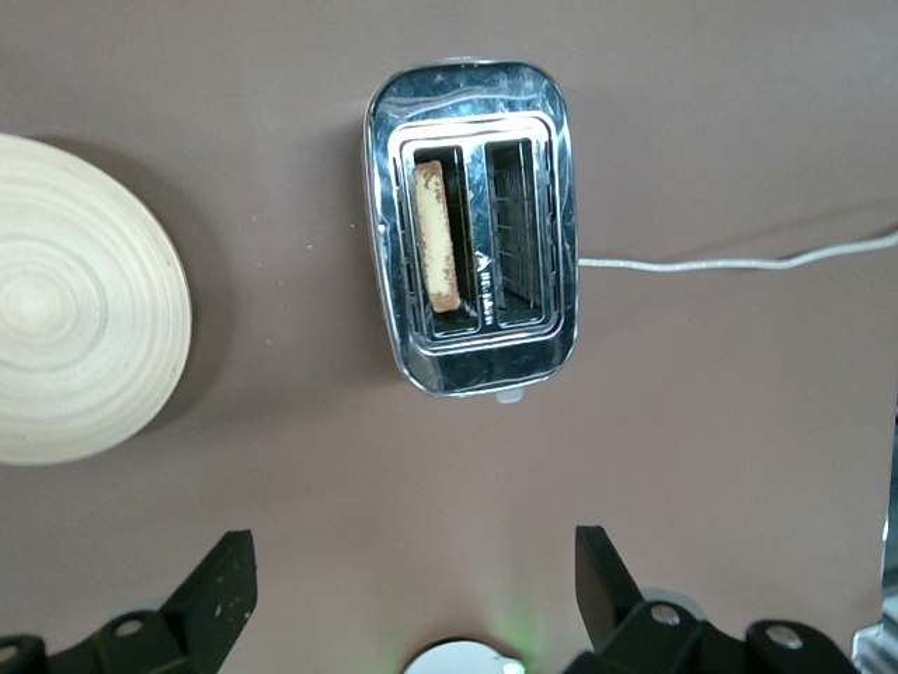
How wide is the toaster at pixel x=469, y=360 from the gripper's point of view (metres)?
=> 0.157 m.
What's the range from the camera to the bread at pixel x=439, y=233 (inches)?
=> 16.1 in.
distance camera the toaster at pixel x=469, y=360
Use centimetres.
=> 42.5 cm.
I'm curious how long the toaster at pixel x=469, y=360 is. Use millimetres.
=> 244 mm.
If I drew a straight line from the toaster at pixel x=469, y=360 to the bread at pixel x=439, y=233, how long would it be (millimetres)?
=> 100 mm.
